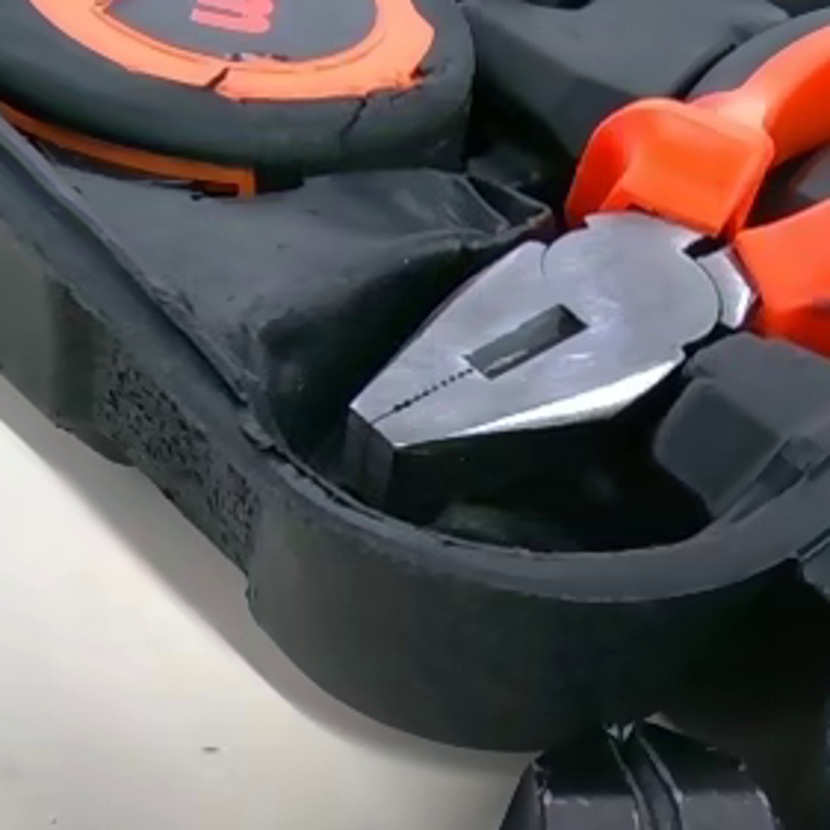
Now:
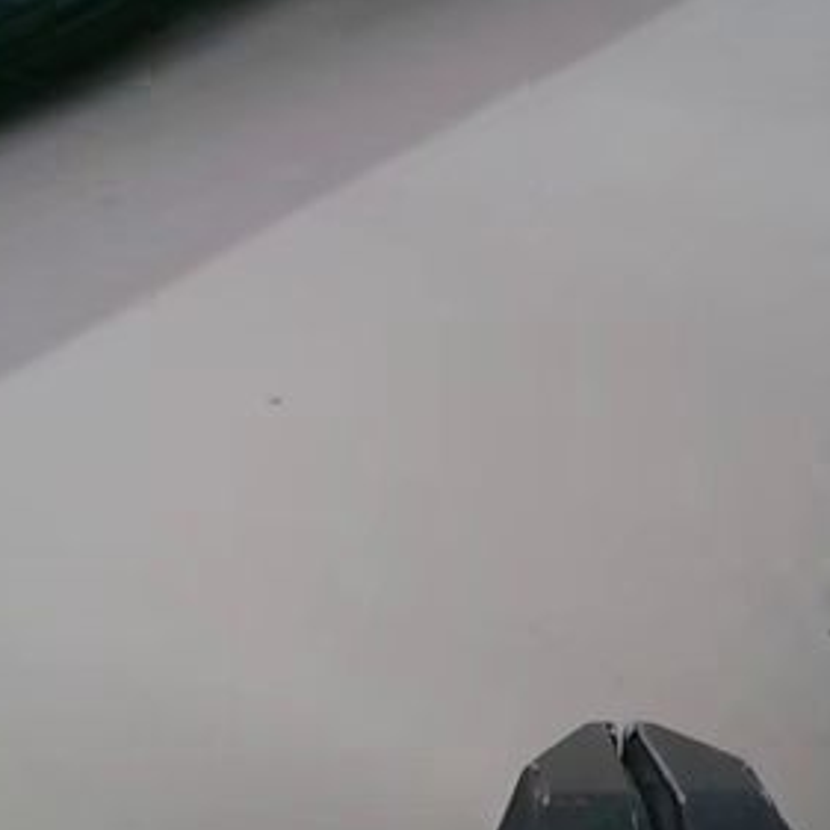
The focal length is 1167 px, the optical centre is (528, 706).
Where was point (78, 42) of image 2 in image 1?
out of view
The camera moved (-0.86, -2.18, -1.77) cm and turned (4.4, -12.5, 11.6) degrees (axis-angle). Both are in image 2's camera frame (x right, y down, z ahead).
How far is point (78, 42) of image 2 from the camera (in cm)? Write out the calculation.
Match in image 1: out of view, so can't triangulate
Depth by eye ≈ 30.4 cm
